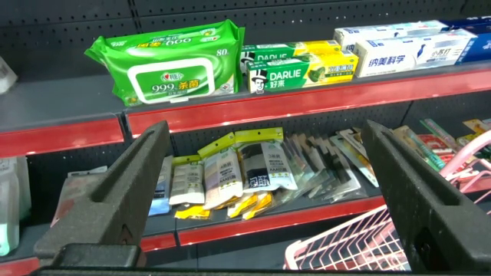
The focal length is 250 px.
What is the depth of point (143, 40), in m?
0.36
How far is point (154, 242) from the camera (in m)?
0.74
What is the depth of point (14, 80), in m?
0.47
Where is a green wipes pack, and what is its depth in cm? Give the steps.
Position in the image: (174, 65)
Opposite edges: (109, 73), (239, 55)
Size in pixels = √((239 - 109)² + (73 - 55)²) = 131 px
True size ≈ 18.4 cm
Distance from the camera = focal length × true size / size in pixels = 250 × 18.4 / 131 = 35.1 cm
